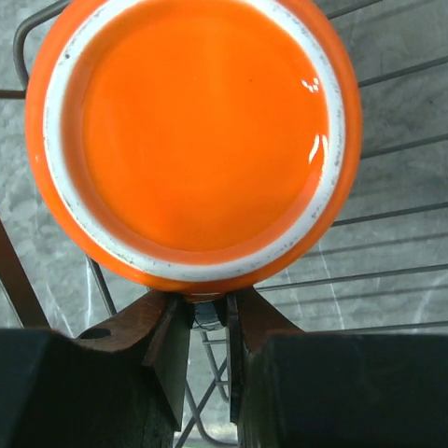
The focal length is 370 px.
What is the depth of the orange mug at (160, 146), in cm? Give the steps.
Physical size ≈ 7.9 cm
Opposite edges: (26, 146), (359, 146)
Size in pixels = 359 - 26 = 333 px
Depth = focal length * physical size / size in pixels = 370 * 7.9 / 333 = 8.8 cm
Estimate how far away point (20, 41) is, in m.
0.218
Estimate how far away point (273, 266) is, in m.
0.096
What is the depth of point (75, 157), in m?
0.087
